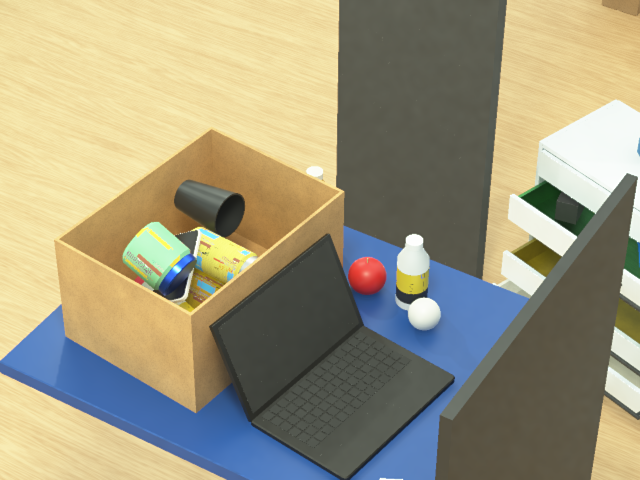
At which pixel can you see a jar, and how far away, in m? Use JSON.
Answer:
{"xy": [159, 258], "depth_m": 2.860}

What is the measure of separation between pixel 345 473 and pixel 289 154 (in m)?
2.099

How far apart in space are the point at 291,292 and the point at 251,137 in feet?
6.453

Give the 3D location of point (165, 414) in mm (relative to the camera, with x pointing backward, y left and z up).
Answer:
(-2922, 256, -289)

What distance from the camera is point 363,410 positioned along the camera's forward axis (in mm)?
2915

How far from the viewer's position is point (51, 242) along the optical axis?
452.5cm

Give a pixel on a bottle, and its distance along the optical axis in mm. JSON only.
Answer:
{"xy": [412, 272], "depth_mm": 3061}

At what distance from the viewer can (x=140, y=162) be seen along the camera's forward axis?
4.783m

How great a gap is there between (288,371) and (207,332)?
0.180 meters

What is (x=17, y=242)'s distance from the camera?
178.12 inches

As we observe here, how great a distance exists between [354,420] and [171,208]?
1.786 feet

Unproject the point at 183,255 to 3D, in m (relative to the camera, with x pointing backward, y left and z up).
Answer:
(-2.875, 0.222, -0.025)

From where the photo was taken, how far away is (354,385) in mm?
2959

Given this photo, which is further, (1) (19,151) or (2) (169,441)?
(1) (19,151)

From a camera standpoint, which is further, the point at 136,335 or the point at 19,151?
the point at 19,151

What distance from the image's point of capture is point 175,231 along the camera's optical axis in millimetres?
3200

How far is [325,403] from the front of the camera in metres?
2.925

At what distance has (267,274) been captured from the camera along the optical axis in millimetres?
2926

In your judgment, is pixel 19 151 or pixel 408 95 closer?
pixel 408 95
